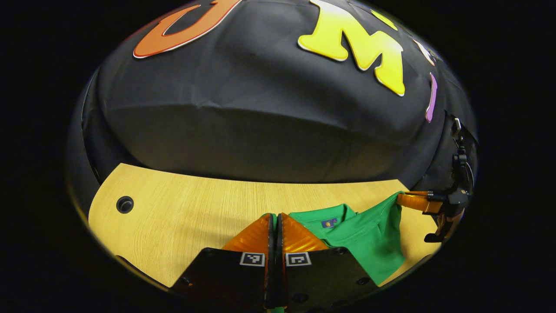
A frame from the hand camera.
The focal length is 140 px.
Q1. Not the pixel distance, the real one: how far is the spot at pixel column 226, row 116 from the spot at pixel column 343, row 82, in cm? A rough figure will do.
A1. approximately 23 centimetres

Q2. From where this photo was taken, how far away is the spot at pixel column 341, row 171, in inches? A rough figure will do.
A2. approximately 13 inches

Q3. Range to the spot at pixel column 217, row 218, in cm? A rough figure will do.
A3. approximately 20 centimetres

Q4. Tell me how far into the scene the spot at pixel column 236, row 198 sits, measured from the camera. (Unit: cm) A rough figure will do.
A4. approximately 25 centimetres

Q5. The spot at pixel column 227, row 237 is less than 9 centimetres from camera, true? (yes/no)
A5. no

